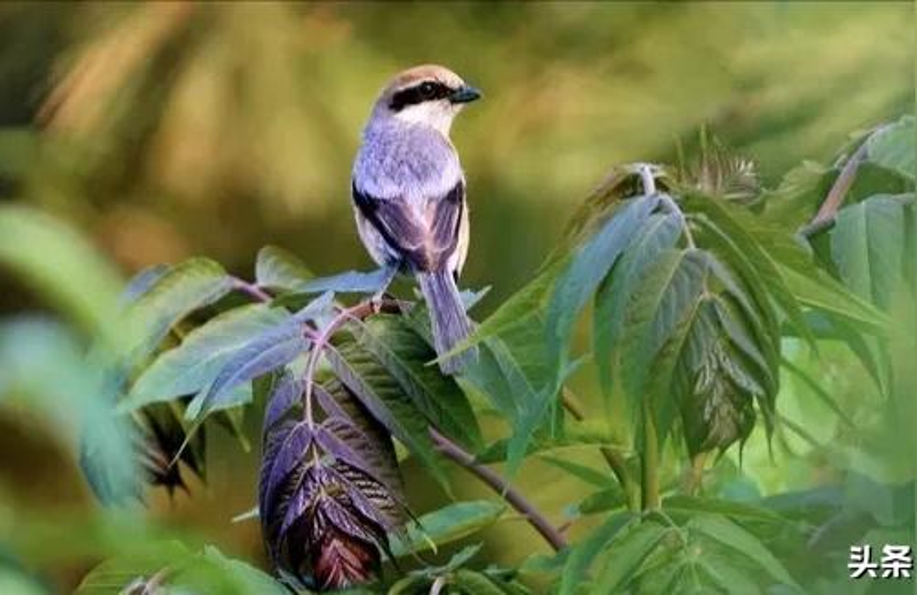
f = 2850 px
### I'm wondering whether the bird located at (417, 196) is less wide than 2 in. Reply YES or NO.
NO

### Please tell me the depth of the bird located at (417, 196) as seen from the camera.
1807 mm

